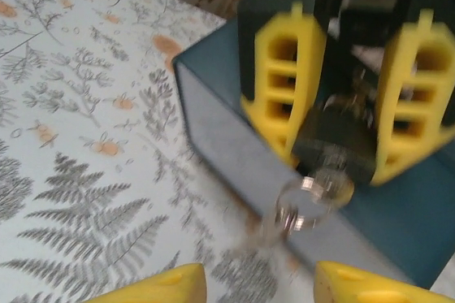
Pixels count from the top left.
<question>Please report the left/right offset of the padlock at (340, 136) from the gripper.</question>
<answer>3 cm right</answer>
<question>What forward distance along the approach axis separates the fingertips from the dark blue block at (418, 222)?</question>
<answer>5 cm</answer>
<question>Give the lateral move that would center the gripper on the dark blue block at (418, 222).</question>
<answer>7 cm right</answer>
<question>image from the wrist: is it up or down to get on the padlock at (340, 136)</question>
<answer>up</answer>
